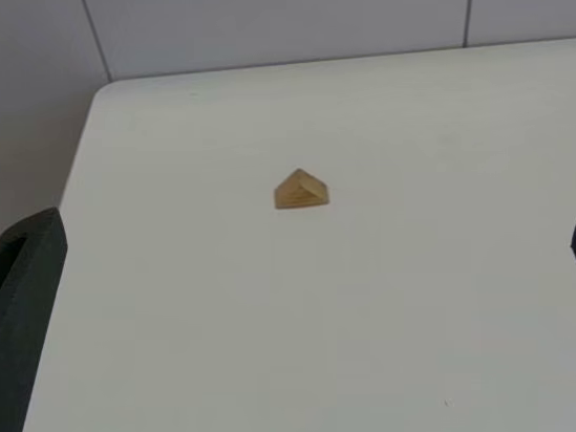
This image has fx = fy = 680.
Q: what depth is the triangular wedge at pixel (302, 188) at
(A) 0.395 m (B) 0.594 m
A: (B)
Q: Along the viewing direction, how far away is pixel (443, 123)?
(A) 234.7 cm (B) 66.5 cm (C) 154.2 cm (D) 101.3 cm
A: (B)
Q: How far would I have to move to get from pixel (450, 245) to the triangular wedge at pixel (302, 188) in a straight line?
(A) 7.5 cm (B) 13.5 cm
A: (B)
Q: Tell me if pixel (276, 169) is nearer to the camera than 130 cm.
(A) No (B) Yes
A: (B)
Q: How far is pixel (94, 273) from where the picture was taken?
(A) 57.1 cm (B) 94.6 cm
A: (A)
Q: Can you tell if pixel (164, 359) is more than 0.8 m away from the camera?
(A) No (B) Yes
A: (A)
